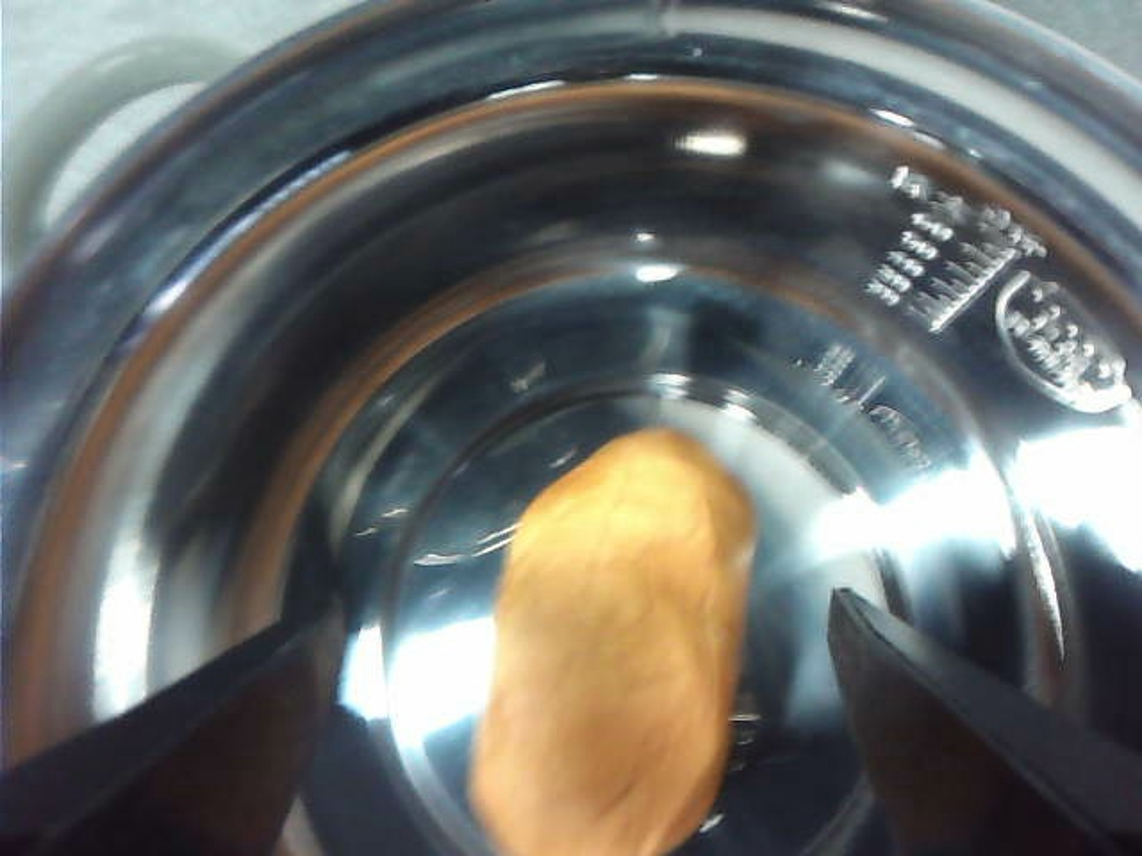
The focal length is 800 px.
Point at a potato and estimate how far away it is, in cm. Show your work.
Pixel: (600, 749)
Edges: (496, 630), (737, 662)
Apparent span = sqrt((737 - 496)^2 + (662 - 630)^2) = 243 px
Physical span: about 4.4 cm
Depth = focal length * physical span / apparent span = 800 * 4.4 / 243 = 14.5 cm
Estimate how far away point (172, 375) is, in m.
0.154
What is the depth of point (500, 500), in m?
0.214
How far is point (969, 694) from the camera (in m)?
0.092
